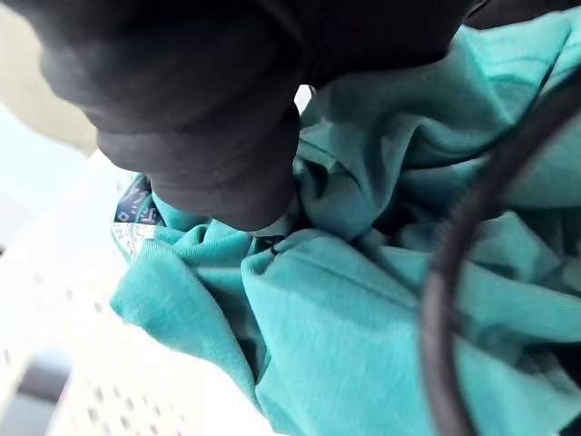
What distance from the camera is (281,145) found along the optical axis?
78 millimetres

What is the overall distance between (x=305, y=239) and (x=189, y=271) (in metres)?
0.045

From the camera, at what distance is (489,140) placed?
93 mm

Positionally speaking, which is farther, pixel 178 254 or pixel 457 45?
pixel 178 254

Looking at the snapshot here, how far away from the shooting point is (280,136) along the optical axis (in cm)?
7.7

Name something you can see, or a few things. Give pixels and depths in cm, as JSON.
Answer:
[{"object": "teal garment", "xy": [381, 300], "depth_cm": 8.9}]

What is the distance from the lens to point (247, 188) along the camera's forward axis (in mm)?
83

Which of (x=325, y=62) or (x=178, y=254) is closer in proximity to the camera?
(x=325, y=62)

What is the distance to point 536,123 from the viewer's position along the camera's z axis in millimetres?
88

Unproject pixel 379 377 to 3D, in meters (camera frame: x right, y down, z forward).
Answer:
(0.029, 0.045, 0.082)

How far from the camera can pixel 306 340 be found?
0.296 ft

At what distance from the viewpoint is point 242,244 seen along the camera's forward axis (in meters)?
0.105

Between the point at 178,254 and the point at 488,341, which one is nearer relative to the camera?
the point at 488,341

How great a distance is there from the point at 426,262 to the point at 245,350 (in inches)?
2.86

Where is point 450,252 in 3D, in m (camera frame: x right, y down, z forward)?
(0.052, 0.008, 0.085)

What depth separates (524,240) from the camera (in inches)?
3.47

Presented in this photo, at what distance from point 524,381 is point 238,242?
0.098 m

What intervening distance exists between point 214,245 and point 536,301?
10.7 centimetres
